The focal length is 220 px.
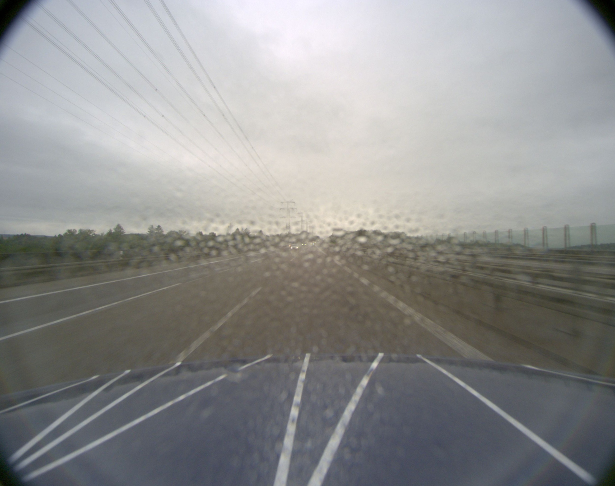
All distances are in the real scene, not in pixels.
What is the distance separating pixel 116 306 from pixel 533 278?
38.1 ft

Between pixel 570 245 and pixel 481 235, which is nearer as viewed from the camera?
pixel 570 245

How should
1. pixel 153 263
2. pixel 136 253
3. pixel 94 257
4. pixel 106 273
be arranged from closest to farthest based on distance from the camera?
pixel 106 273
pixel 94 257
pixel 136 253
pixel 153 263

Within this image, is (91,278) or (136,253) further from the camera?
(136,253)

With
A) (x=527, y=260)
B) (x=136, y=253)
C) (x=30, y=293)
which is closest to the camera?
(x=30, y=293)

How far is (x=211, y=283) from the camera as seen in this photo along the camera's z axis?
31.8ft

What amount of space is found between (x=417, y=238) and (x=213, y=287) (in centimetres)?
5248

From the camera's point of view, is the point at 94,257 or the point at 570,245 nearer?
the point at 94,257

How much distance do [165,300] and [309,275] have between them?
21.4ft

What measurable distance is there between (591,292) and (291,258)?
69.8ft

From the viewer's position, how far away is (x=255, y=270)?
547 inches

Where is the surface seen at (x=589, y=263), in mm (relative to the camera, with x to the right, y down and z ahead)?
(25153, 1628, 19332)

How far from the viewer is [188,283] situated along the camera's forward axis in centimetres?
966

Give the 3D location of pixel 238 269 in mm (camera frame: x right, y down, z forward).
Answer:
(-4811, 1650, 14770)

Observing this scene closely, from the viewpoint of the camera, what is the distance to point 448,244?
3995 centimetres

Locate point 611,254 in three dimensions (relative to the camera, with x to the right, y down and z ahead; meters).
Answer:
(25.48, 0.79, 18.19)

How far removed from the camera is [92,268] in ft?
49.4

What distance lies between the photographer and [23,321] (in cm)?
521

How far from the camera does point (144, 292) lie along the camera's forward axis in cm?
806

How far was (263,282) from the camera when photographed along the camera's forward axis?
960 cm

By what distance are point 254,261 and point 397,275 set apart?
48.1ft

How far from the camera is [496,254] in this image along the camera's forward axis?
1110 inches

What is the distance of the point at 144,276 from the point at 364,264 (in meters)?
13.8
